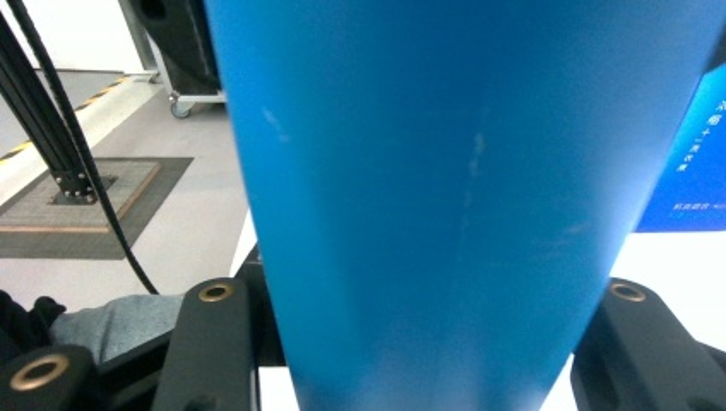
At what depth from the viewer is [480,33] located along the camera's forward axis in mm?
33

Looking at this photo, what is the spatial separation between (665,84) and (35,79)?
1.64 metres

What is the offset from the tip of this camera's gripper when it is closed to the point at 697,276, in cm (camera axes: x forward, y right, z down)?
(14.3, 22.3, 4.3)

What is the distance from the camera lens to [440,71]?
0.03 meters

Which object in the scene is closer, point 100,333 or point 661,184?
point 661,184

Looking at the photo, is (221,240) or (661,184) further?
(221,240)

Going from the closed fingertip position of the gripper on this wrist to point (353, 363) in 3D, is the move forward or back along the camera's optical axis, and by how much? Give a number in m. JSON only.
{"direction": "back", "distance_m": 0.050}

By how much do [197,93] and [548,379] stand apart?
88.91 inches

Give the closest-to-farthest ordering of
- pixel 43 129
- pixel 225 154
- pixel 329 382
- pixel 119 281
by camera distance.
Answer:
pixel 329 382 < pixel 119 281 < pixel 43 129 < pixel 225 154

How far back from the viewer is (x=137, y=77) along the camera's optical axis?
2.51 metres

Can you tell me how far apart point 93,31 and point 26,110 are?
5.231ft

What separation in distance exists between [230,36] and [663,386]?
72mm

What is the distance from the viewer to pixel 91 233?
1.23 metres

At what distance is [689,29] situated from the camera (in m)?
0.04

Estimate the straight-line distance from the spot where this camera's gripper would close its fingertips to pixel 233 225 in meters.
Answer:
1.29

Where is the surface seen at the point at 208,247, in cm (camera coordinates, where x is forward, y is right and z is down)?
(122.8, -51.0, 14.1)

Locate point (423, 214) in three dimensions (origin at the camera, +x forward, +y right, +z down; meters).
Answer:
(0.044, 0.007, 0.001)

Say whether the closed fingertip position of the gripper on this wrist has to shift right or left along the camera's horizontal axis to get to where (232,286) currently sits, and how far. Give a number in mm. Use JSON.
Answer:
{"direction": "left", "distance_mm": 36}

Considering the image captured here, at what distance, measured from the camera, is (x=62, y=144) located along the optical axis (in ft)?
4.19

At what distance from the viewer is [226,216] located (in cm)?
135.8

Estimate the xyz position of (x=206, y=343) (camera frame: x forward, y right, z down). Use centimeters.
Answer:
(6.2, -2.6, 2.3)

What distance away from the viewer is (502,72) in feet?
0.11

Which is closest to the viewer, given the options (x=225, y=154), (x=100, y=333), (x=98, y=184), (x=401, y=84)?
(x=401, y=84)

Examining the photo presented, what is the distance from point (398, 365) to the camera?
6.2 cm

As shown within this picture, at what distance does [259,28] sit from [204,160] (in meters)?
1.79

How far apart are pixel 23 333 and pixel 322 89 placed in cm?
38.1

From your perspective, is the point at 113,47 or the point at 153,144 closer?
the point at 153,144
